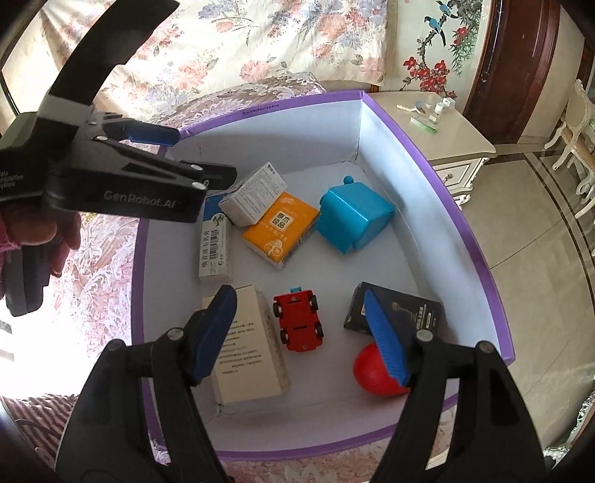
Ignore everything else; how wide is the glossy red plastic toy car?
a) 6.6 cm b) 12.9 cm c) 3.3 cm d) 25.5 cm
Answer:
c) 3.3 cm
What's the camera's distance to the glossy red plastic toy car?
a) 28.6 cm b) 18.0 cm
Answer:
b) 18.0 cm
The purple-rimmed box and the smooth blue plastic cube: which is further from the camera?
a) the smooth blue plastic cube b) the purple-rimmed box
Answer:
a) the smooth blue plastic cube
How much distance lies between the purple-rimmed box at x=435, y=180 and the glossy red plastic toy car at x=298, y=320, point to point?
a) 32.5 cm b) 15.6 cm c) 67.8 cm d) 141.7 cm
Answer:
b) 15.6 cm
